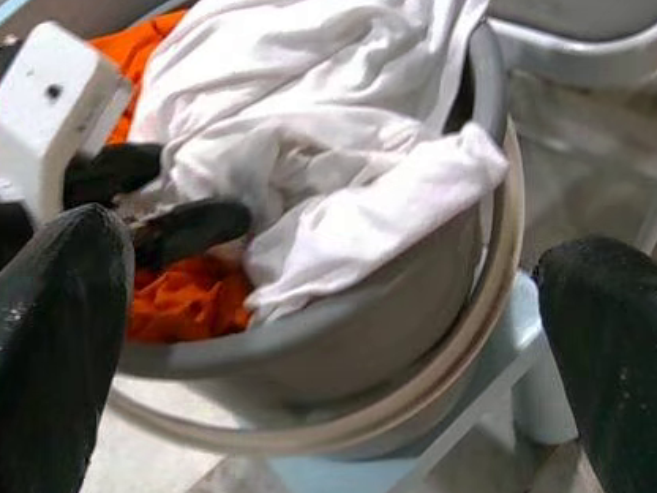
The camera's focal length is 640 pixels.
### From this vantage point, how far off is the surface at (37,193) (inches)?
Its depth is about 9.9 inches.

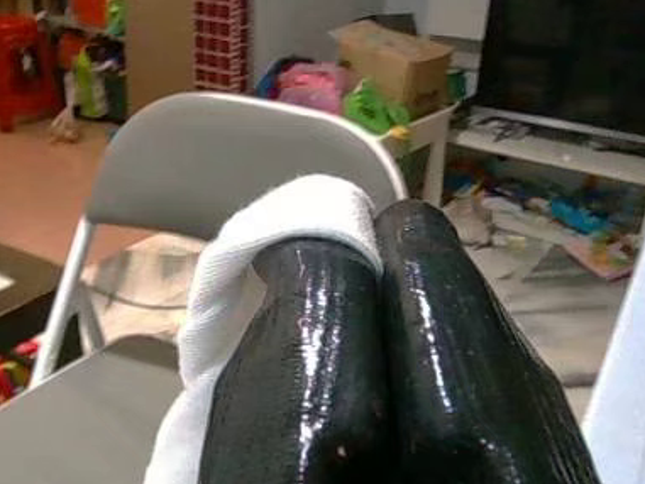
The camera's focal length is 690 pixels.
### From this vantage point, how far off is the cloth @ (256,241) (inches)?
Its depth is about 3.3 inches.

